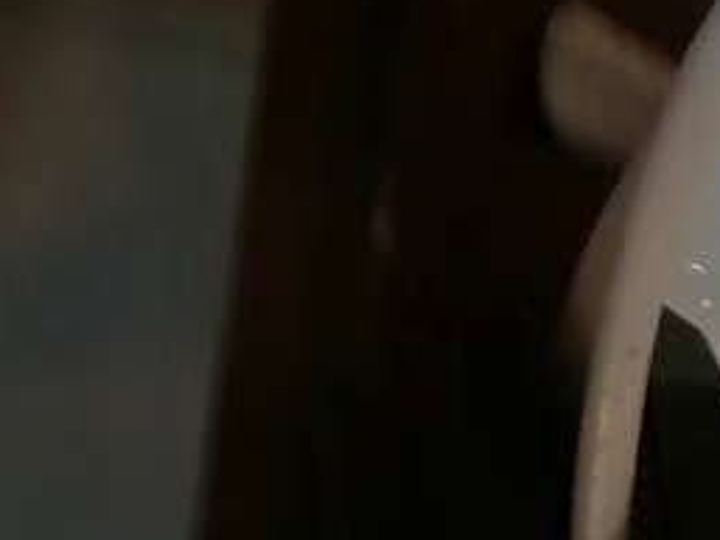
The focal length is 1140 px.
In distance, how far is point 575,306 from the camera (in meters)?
0.079

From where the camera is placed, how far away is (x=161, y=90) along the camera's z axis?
855 mm

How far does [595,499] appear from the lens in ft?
0.238

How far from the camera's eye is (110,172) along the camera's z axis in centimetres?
83.5

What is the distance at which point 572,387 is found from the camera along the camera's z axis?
75 millimetres

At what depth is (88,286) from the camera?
2.705 ft

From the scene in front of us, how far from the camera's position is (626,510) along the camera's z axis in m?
0.073

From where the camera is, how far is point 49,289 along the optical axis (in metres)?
0.813

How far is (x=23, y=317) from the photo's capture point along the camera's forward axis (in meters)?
0.806
